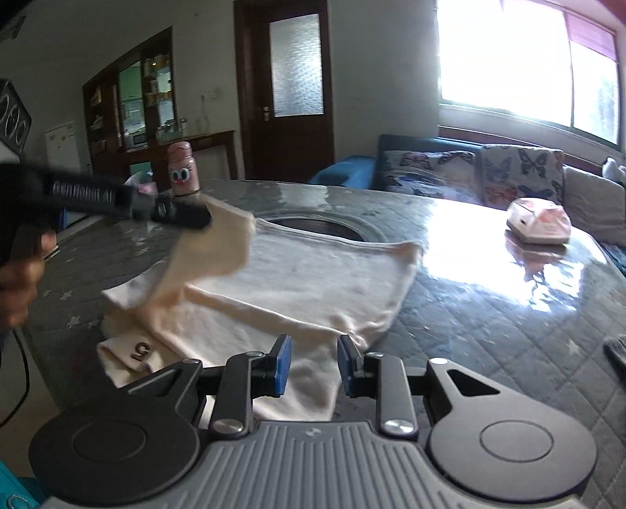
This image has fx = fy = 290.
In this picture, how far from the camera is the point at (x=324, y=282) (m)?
0.325
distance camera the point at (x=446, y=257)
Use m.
0.369
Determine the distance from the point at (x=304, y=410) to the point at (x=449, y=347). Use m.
0.137
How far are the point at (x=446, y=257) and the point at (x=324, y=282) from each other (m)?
0.178
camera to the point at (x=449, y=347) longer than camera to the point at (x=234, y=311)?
Nope
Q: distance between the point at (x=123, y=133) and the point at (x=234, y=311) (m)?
4.451
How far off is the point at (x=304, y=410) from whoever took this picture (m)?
0.179
